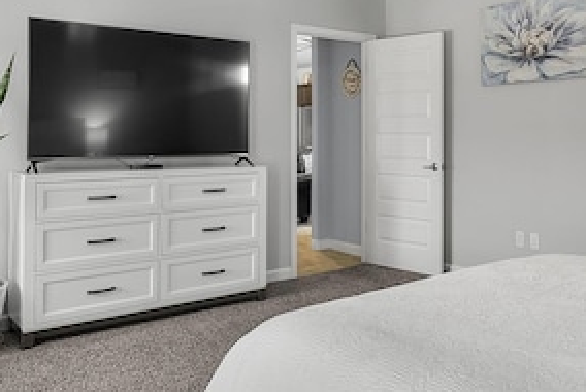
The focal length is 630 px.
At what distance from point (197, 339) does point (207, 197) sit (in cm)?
94

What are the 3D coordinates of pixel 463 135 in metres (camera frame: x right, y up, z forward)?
(1.35, 0.48, 4.82)

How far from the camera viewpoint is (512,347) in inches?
52.7

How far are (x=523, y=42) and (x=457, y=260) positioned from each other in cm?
179

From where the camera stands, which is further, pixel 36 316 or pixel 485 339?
pixel 36 316

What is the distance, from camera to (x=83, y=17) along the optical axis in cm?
402

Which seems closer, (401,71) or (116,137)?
(116,137)

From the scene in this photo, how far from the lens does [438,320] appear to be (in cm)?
155

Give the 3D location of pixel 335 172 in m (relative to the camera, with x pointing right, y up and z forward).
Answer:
(0.44, 0.25, 6.27)

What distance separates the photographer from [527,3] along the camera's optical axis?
4.25m

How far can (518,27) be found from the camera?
433 centimetres

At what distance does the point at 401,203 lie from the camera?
5.17 meters

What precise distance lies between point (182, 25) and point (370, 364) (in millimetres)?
3589

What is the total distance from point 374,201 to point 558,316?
3.85m

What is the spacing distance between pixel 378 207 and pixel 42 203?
9.03 feet

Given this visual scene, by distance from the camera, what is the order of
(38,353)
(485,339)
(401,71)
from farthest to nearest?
(401,71) → (38,353) → (485,339)

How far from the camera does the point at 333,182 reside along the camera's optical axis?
630 cm

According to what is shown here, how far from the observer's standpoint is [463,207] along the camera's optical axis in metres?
4.86

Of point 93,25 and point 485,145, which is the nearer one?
point 93,25

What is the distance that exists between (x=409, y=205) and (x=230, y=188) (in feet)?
5.33

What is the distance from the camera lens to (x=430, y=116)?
4.88m

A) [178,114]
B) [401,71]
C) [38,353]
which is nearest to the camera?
[38,353]

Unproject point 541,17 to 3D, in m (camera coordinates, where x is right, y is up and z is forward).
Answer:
(1.76, 1.26, 4.16)
